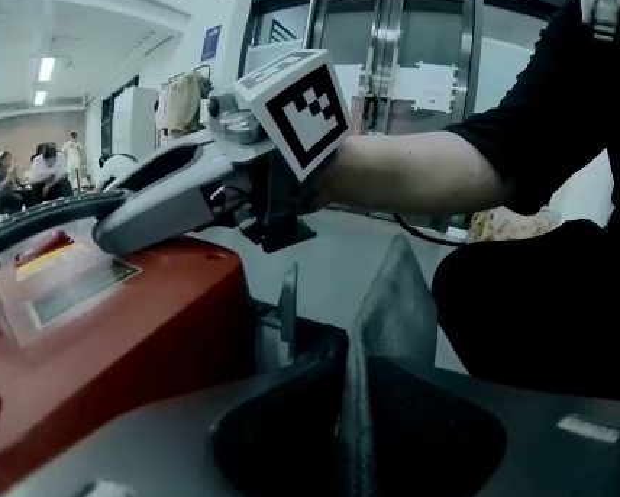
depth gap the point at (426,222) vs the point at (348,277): 0.8 m.
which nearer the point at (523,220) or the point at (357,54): The point at (523,220).
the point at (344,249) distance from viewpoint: 1.3 m.
